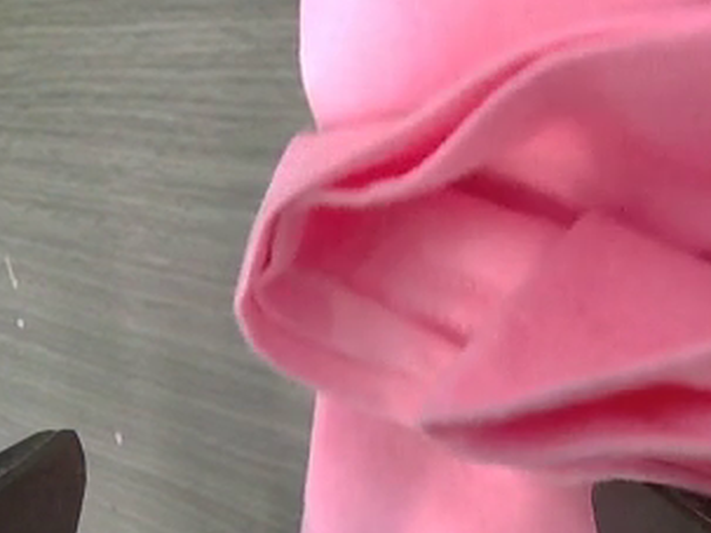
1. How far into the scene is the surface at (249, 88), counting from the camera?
That's 8.7 in.
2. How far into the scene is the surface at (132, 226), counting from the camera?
That's 10.2 in.
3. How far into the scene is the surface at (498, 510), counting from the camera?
That's 6.6 in.
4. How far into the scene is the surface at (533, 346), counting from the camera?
That's 5.0 in.
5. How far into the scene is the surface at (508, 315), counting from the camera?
That's 5.3 in.
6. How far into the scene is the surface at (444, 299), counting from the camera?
That's 6.0 in.
